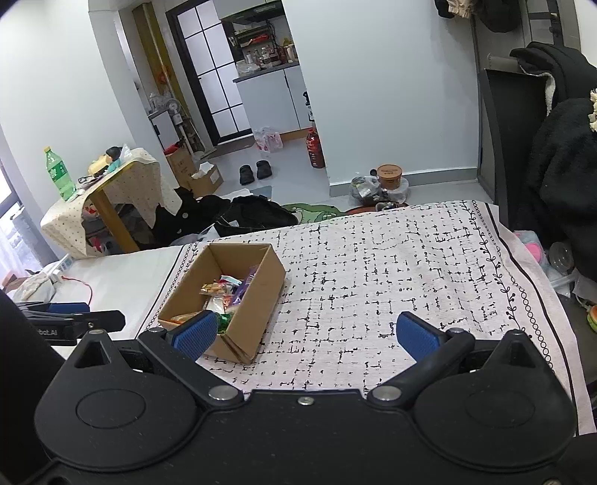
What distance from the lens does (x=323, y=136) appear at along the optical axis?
4.861 feet

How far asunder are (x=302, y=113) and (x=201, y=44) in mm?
1571

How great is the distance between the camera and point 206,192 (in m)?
2.069

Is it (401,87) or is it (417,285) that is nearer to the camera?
(417,285)

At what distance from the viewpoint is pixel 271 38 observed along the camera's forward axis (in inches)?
91.16

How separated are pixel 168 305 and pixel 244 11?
2.779 metres

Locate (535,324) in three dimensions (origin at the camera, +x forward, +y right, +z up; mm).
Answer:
(301, 346, -118)

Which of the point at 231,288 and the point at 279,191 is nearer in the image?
the point at 231,288

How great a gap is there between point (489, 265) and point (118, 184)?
1.583m

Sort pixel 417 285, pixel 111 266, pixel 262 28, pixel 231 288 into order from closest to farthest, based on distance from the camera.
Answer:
1. pixel 417 285
2. pixel 231 288
3. pixel 111 266
4. pixel 262 28

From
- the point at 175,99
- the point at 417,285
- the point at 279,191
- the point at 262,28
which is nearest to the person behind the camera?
the point at 417,285

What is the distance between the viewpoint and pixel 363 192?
1410 mm

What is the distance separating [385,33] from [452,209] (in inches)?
41.93

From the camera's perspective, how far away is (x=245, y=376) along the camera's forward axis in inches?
16.10

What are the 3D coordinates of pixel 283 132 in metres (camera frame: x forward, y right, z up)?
(2.624, -0.220, 1.139)

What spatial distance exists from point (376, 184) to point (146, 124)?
5.232ft

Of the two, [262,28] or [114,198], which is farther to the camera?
[262,28]

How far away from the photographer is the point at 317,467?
36mm

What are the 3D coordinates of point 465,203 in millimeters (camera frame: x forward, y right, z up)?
(569, 373, 100)

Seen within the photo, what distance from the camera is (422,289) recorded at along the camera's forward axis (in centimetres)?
44.3

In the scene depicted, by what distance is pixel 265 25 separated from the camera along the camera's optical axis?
87.41 inches

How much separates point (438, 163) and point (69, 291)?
192.9cm

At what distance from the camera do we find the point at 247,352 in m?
0.409
